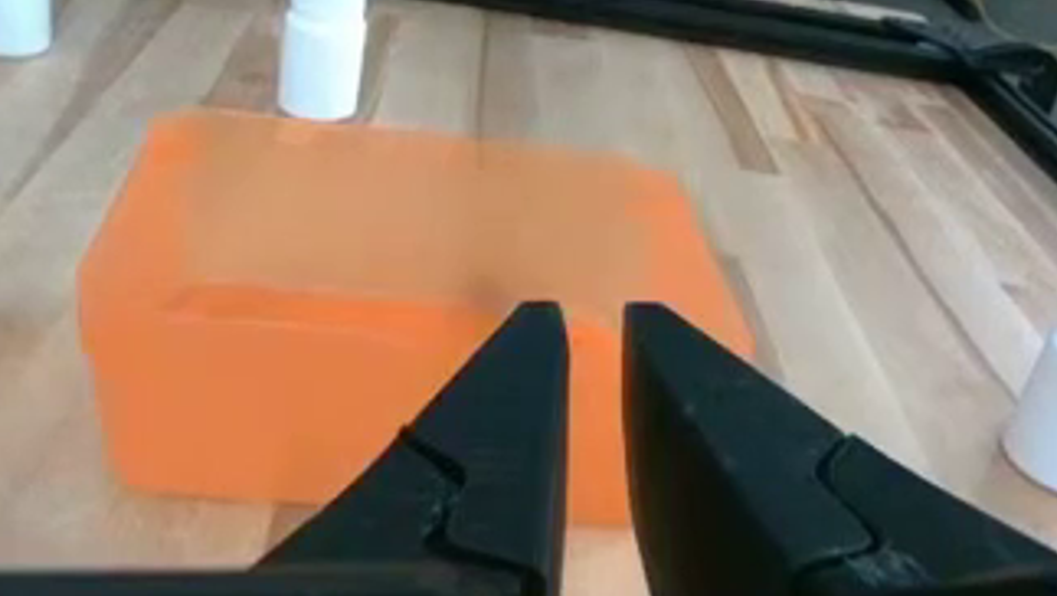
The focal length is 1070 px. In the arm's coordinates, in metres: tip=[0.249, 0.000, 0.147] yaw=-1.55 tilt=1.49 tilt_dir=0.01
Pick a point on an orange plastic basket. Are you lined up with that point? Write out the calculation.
Orange plastic basket: pixel (312, 260)
Where the gripper would land if lowered vertically: below the image
Error right in the image ~ -0.066 m
Error up in the image ~ 0.256 m
Image right, in the arm's axes = (cos(yaw), sin(yaw)) = (cos(-1.55), sin(-1.55)) = (0.021, -1.000)
Image up, in the arm's axes = (-sin(yaw), cos(yaw)) = (1.000, 0.021)
Move = error right * image right + error up * image up = -0.066 * (0.021, -1.000) + 0.256 * (1.000, 0.021) = (0.255, 0.071) m
New position = tip + move = (0.249, 0.000) + (0.255, 0.071) = (0.504, 0.071) m
Length of the move = sqrt(0.255**2 + 0.071**2) = 0.265 m
Lined up (within 0.02 m)? 0.265 >= 0.02, so no
